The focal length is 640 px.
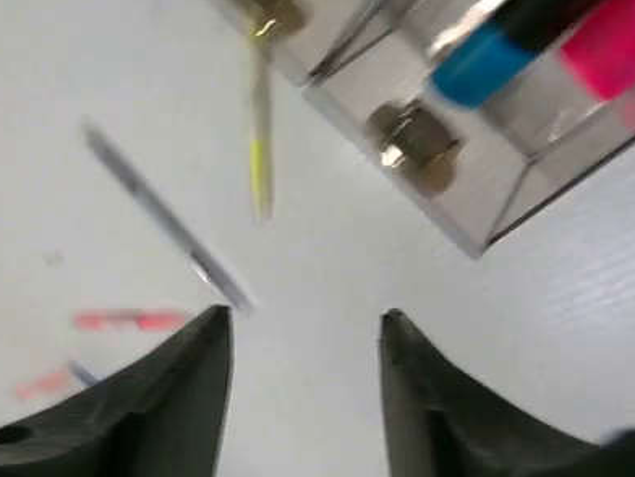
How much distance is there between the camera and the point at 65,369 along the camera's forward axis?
0.597 meters

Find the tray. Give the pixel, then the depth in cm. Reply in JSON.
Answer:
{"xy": [490, 172], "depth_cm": 23.5}

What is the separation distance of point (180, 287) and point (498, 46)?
280mm

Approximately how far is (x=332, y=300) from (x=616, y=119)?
18.0 cm

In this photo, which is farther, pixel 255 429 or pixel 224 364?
pixel 255 429

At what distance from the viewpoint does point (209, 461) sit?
4.72 inches

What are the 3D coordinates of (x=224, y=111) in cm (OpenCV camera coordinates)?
(-4.7, -6.4, 32.0)

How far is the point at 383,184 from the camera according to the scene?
293 mm

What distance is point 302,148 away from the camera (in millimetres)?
307

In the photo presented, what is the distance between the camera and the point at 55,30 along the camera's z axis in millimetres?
353

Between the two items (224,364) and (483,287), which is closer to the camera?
(224,364)

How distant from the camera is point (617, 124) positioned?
0.735ft

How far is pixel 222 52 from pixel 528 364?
0.209m

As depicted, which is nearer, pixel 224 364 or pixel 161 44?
pixel 224 364

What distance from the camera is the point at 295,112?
298mm

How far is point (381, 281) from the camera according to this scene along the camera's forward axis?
32.7 cm

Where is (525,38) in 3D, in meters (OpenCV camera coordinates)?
(0.067, -0.064, 0.203)
